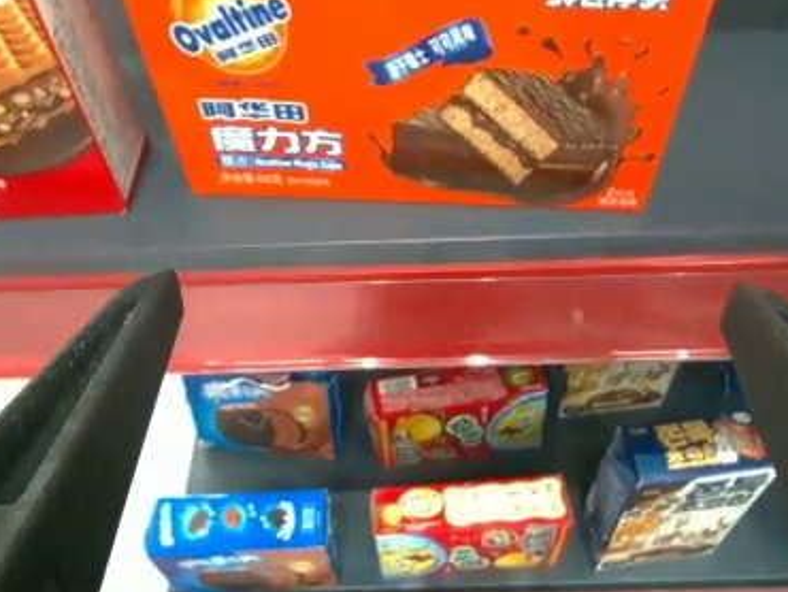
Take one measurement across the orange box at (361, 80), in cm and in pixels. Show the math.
Real span ≈ 16.8 cm
Opposite edges: (154, 80), (684, 80)
Span in the image = 684 - 154 = 530 px
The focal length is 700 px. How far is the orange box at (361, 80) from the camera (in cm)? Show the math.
Distance = focal length · real span / span in the image = 700 · 16.8 / 530 = 22.2 cm
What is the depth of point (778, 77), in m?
0.310
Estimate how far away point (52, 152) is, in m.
0.243
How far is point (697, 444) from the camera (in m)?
0.478
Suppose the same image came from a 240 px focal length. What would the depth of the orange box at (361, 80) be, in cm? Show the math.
Distance = focal length · real span / span in the image = 240 · 16.8 / 530 = 7.6 cm
